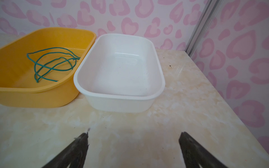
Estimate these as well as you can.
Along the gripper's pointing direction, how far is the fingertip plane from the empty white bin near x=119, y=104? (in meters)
0.066 m
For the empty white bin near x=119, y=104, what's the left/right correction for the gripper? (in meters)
0.023 m to the left
